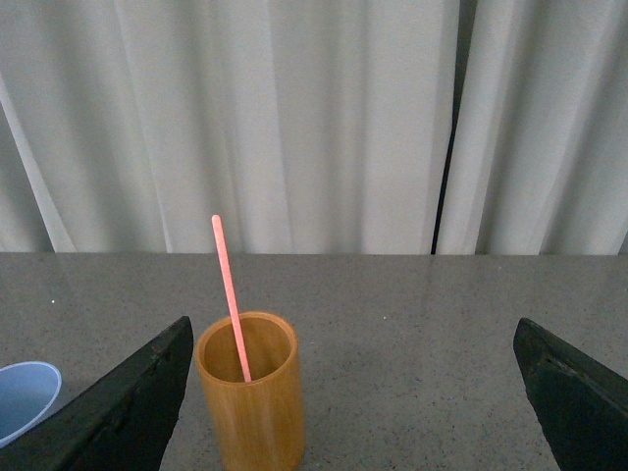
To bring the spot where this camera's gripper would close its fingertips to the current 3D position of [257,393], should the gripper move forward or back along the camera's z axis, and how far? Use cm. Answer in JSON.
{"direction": "forward", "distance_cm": 17.3}

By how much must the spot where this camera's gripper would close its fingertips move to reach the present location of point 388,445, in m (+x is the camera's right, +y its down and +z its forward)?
(0.061, 0.170, 0.263)

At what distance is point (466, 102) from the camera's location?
530 mm

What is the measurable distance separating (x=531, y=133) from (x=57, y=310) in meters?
0.723

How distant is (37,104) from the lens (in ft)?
1.791

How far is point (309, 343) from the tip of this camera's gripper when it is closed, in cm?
39.2

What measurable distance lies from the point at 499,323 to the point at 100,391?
524 mm

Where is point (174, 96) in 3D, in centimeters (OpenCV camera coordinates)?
(-19.5, -20.0, 54.0)

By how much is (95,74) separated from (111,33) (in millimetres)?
68

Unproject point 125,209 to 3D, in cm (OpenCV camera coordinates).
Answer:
(-33.0, -5.4, 67.8)

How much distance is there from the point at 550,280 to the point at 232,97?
54.2 cm

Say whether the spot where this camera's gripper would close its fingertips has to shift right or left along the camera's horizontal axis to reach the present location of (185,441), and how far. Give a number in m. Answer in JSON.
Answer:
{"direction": "left", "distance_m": 0.129}

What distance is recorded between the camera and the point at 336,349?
46.9cm

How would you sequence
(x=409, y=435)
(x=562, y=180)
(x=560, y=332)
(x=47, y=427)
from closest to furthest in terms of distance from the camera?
(x=47, y=427), (x=409, y=435), (x=560, y=332), (x=562, y=180)

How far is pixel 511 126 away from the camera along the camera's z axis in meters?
0.576

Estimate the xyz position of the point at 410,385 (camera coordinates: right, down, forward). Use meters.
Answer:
(0.104, 0.157, 0.422)

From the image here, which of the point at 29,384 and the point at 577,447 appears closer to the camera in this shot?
the point at 577,447

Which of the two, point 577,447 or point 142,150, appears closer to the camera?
point 577,447

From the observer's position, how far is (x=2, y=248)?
0.675m

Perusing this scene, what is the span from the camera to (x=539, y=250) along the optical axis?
2.157 ft

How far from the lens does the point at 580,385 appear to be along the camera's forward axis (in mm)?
77

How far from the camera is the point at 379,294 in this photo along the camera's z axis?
558mm

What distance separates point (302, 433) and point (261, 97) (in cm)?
41.1

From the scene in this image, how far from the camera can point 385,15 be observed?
0.482m

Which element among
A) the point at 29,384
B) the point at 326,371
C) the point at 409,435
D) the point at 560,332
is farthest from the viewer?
the point at 560,332

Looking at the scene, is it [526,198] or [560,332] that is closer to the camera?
[560,332]

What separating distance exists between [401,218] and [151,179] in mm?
398
